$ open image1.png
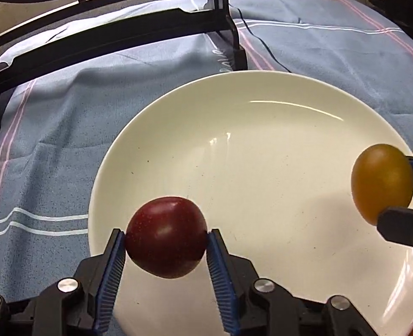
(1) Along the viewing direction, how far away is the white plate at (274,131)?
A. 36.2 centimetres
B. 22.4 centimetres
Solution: B
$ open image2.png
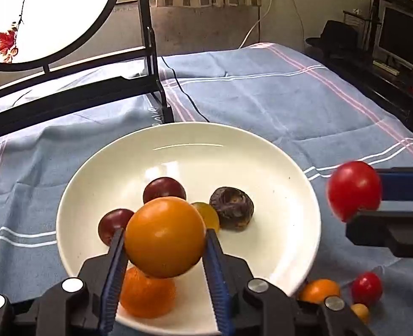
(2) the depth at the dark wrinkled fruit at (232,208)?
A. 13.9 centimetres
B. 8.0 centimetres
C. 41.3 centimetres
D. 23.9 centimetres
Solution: D
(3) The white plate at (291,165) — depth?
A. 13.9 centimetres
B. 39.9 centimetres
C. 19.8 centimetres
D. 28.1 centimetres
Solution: D
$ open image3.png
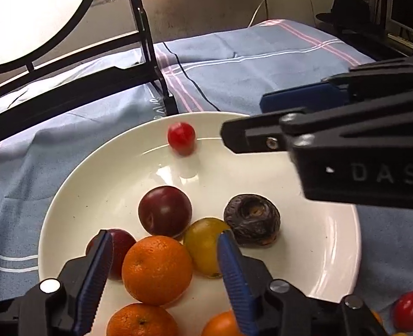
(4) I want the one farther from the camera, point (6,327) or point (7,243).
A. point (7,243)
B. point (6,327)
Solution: A
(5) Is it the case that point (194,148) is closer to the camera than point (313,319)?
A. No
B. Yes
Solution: A
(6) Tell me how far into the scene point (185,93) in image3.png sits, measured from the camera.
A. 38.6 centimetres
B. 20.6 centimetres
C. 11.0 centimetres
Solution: A
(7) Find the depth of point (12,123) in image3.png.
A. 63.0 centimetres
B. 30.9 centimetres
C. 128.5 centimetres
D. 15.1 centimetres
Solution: B
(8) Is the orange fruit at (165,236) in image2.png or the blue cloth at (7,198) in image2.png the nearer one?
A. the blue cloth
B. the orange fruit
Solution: B
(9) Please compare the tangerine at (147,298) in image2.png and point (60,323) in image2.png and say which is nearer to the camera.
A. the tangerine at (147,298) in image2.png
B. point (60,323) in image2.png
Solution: B
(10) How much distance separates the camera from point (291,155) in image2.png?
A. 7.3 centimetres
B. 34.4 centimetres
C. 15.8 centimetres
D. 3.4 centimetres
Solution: B
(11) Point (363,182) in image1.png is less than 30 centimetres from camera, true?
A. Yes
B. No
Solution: A
